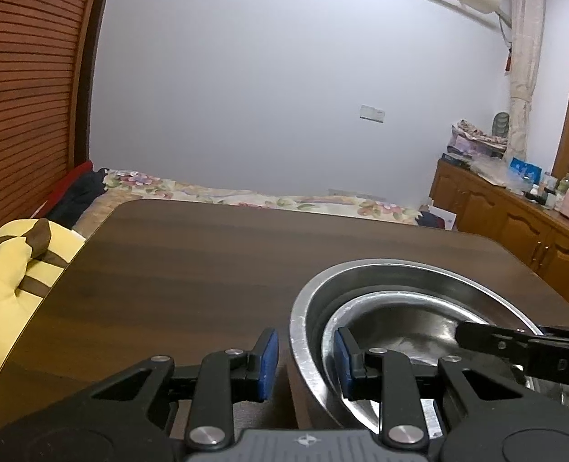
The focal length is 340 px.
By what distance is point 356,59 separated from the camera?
1906 mm

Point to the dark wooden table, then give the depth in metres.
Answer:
(193, 270), 0.334 metres

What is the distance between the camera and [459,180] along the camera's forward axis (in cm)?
194.0

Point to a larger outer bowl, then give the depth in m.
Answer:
(397, 268), 0.221 m

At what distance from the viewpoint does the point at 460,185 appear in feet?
6.343

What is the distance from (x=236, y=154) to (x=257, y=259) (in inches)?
71.41

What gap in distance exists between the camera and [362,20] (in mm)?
1798

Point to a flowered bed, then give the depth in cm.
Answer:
(215,193), 140.3 cm

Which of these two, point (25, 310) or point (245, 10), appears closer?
point (25, 310)

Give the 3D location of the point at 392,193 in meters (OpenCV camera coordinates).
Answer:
(0.754, -0.269, 2.287)

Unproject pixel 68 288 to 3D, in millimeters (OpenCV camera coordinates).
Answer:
(-205, 49, 267)

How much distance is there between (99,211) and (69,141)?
317 millimetres

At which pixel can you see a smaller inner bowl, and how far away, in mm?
(402, 320), 213 mm

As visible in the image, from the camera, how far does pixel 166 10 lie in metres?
1.666

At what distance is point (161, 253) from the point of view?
357mm

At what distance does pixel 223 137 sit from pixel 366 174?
0.973 metres

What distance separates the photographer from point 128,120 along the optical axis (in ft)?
6.312

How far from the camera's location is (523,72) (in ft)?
5.291

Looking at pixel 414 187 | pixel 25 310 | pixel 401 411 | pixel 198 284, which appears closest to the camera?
pixel 401 411

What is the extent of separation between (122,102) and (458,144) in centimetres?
222.0

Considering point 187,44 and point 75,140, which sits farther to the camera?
point 187,44
